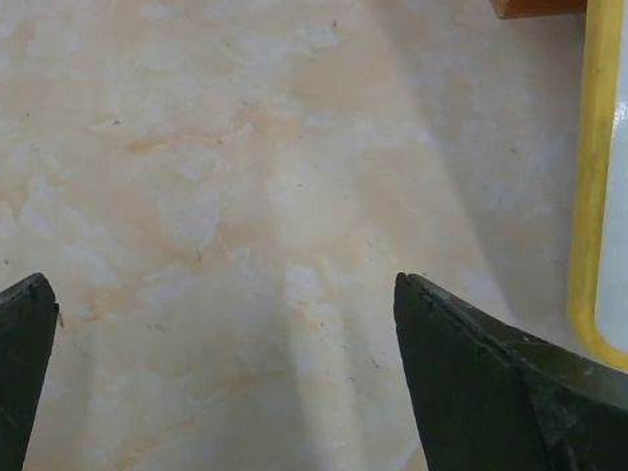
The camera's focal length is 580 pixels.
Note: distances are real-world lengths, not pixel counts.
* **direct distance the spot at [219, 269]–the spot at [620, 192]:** 12.9 cm.
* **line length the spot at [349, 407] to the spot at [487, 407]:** 10.1 cm.
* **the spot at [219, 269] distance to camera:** 21.7 cm.
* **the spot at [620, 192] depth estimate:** 16.6 cm.
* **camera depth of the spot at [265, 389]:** 19.7 cm.
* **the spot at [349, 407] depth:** 19.7 cm.
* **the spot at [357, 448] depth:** 19.1 cm.
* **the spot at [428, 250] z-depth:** 22.7 cm.
